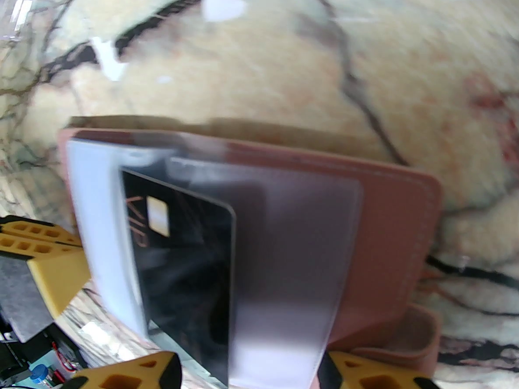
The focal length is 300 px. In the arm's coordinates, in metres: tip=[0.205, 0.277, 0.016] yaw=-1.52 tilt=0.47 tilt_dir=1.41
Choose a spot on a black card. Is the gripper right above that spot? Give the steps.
Black card: at (181, 232)
Spot straight below the gripper: (259, 343)
Gap right in the image ≈ -0.025 m
Gap up in the image ≈ 0.037 m
Image right, in the arm's axes = (cos(yaw), sin(yaw)) = (cos(-1.52), sin(-1.52)) = (0.051, -0.999)
Image up, in the arm's axes = (-sin(yaw), cos(yaw)) = (0.999, 0.051)
Move = gap right · image right + gap up · image up = -0.025 · (0.051, -0.999) + 0.037 · (0.999, 0.051) = (0.036, 0.027) m
Target = tip + move = (0.205, 0.277) + (0.036, 0.027) = (0.241, 0.304) m
Distance to move = √(0.036² + 0.027²) = 0.045 m
Lined up (within 0.02 m)? 0.045 ≥ 0.02, so no
